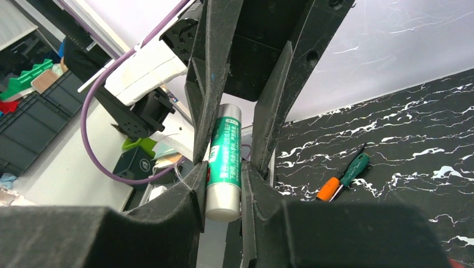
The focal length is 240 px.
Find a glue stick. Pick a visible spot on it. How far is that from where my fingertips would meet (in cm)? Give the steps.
Where the fingertips would meet: at (224, 165), depth ≈ 14.9 cm
Glue stick: at (222, 187), depth ≈ 12.2 cm
Forward = object depth − fingertip depth = 12.2 − 14.9 = -2.7 cm
Right of the fingertips ≈ 0.0 cm
Down from the fingertips ≈ 0.8 cm
Straight-line distance = √(forward² + right² + down²) = √((-2.7)² + 0.0² + 0.8²) = 2.8 cm
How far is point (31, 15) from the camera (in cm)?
228.0
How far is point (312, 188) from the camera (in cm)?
58.3
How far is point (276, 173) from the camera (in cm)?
67.4
